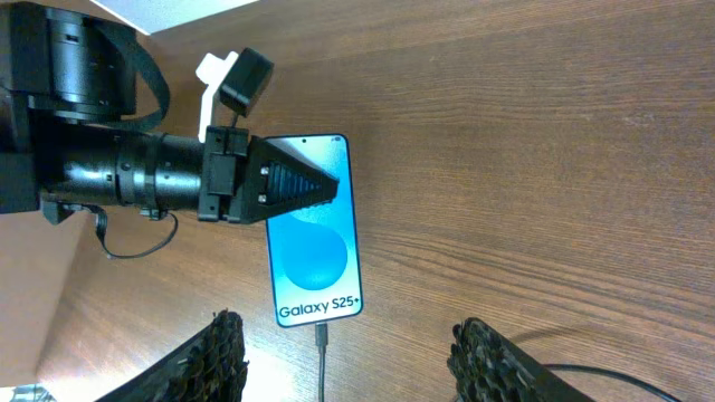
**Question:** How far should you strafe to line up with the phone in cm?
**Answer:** left: 3.4

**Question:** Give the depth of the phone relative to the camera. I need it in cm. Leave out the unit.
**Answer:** 30.0

